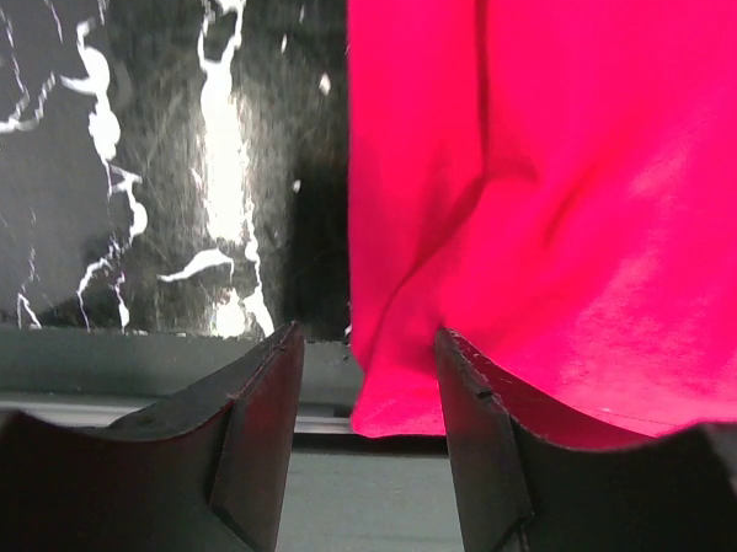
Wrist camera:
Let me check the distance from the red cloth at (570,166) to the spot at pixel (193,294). Approx. 12.1 cm.
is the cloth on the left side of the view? No, the cloth is on the right side of the view.
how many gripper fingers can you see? Two gripper fingers are visible.
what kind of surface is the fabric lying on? shiny black surface with white marble-like veins
